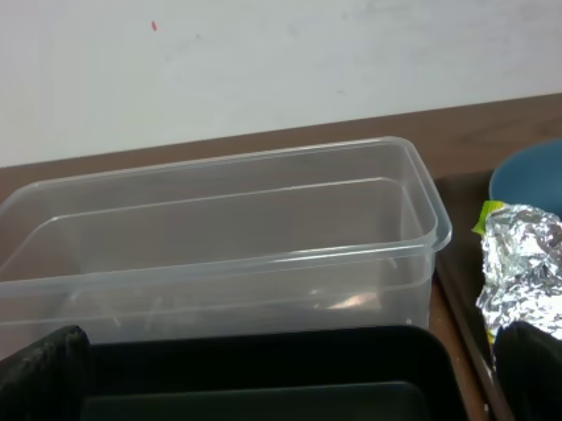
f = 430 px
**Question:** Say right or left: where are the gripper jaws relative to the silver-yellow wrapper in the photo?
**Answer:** Left

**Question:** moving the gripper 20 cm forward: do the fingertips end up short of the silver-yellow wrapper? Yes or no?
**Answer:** No

